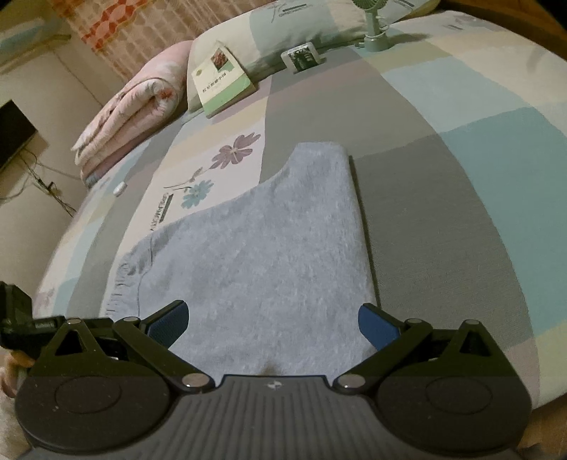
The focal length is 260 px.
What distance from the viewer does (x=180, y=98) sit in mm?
908

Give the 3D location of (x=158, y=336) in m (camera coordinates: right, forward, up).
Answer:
(-0.049, 0.098, -0.040)

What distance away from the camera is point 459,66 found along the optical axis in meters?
0.300

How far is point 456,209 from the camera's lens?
0.638 feet

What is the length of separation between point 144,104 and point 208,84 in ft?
1.320

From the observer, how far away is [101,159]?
3.769ft

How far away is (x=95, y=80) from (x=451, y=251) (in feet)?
10.467

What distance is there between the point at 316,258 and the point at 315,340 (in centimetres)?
7.1

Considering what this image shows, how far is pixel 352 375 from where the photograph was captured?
0.061 m

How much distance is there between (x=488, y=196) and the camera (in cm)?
18.1

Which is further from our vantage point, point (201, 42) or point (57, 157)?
point (57, 157)

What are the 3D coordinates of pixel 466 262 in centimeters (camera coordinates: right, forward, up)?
(15.1, 16.8, -1.5)

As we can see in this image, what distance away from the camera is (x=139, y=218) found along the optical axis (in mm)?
527

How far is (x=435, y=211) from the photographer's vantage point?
0.206m

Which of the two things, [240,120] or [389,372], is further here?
[240,120]

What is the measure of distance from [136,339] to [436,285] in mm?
196

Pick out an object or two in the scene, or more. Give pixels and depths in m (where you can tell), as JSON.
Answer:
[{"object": "bedsheet", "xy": [442, 212], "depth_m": 0.201}, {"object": "small dark box", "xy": [303, 58], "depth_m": 0.543}, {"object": "little green fan", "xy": [375, 25]}, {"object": "green book", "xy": [222, 84], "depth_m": 0.672}, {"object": "folded pink quilt", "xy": [130, 113], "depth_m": 0.913}]

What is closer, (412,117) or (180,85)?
(412,117)
